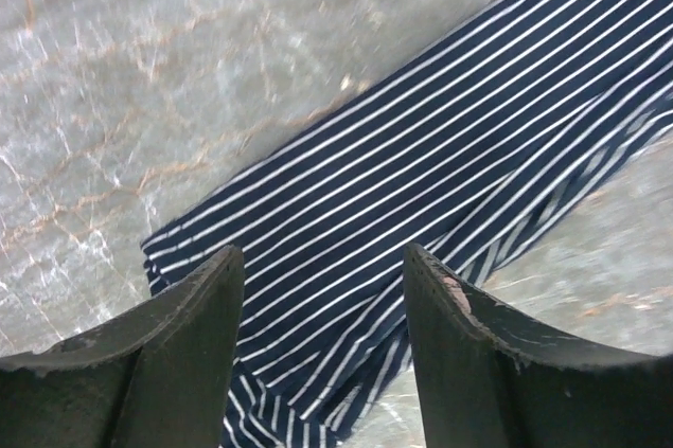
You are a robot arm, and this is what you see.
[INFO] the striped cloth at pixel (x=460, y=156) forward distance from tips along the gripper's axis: 5.7 cm
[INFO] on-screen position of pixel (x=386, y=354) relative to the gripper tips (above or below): below
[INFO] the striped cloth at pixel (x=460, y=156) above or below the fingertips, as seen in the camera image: above
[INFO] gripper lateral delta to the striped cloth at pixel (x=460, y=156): 5.8 cm to the right
